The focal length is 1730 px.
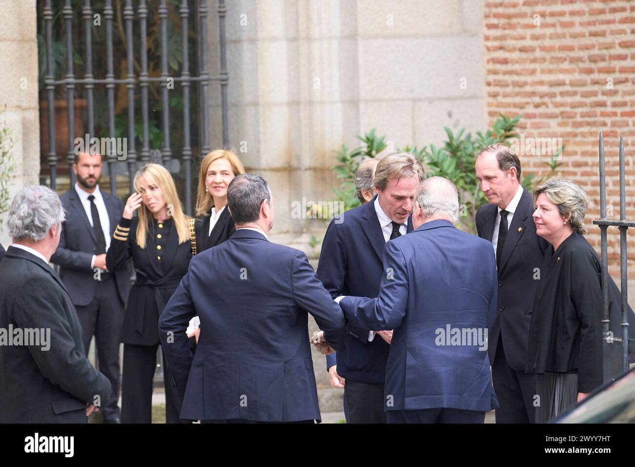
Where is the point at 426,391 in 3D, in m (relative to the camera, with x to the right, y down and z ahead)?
(0.48, 0.69, 7.59)

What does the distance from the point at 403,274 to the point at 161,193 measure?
4301mm

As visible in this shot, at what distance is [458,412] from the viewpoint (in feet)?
25.4

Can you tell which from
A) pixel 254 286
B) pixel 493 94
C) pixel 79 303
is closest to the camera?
pixel 254 286

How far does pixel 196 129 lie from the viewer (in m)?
17.0

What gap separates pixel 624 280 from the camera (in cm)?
868

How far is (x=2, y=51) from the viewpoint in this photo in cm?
1485

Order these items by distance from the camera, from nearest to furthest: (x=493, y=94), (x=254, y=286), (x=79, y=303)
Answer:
1. (x=254, y=286)
2. (x=79, y=303)
3. (x=493, y=94)

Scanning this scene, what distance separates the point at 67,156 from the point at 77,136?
22cm

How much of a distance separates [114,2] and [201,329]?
10.0 m

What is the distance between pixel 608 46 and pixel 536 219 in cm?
670

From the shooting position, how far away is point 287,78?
51.4 feet

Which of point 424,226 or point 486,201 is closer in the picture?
point 424,226

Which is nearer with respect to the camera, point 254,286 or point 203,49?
point 254,286

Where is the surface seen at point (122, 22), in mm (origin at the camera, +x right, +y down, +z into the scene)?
(-1964, -2121, 17375)

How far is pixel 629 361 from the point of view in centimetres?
876

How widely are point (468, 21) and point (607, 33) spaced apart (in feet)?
4.12

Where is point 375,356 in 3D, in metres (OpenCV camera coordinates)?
(0.30, 0.62, 8.78)

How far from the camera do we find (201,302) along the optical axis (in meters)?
7.76

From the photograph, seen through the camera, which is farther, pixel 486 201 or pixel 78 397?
pixel 486 201

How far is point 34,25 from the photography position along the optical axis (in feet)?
49.9

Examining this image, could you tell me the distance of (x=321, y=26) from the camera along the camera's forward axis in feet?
51.0

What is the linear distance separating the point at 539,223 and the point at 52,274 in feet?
9.06
